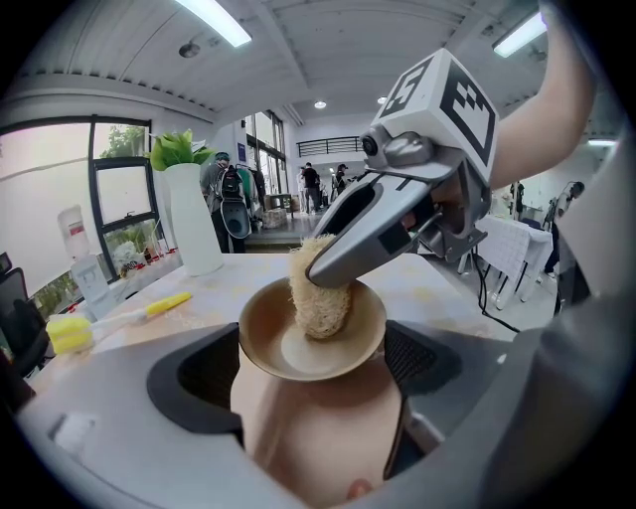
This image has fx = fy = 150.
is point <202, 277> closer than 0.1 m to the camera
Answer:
nope
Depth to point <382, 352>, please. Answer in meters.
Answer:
Depth: 0.118 m.
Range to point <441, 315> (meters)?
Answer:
Point <441, 315> sits about 0.145 m away.
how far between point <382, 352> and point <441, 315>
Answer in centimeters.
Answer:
It comes to 10.0 cm.
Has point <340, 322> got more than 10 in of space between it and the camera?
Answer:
nope
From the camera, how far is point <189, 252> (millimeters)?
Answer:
Somewhere near 271 mm.
